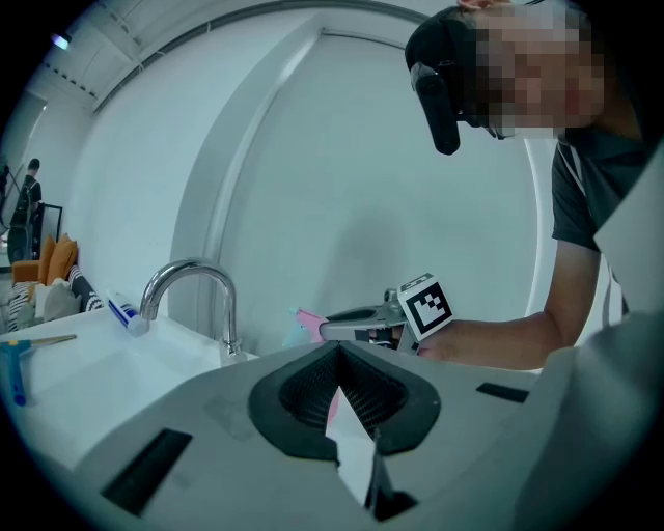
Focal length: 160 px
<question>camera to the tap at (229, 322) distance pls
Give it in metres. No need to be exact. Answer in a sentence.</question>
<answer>The camera sees the tap at (229, 322) at a depth of 0.25 m.</answer>
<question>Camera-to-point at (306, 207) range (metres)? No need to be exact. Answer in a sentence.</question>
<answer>Seen from the camera, the point at (306, 207) lies at a depth of 0.47 m.</answer>
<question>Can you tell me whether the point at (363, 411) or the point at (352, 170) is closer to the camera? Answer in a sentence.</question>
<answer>From the camera's viewpoint, the closer of the point at (363, 411) and the point at (352, 170) is the point at (363, 411).</answer>
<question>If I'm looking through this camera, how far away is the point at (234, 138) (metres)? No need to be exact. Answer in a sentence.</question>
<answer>From the lens, the point at (234, 138) is about 0.38 m away.</answer>
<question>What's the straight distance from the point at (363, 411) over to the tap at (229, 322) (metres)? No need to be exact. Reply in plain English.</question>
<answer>Straight-line distance, the point at (363, 411) to the tap at (229, 322): 0.27 m.</answer>
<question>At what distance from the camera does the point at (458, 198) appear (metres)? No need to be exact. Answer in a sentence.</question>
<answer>The point at (458, 198) sits 0.47 m from the camera.</answer>
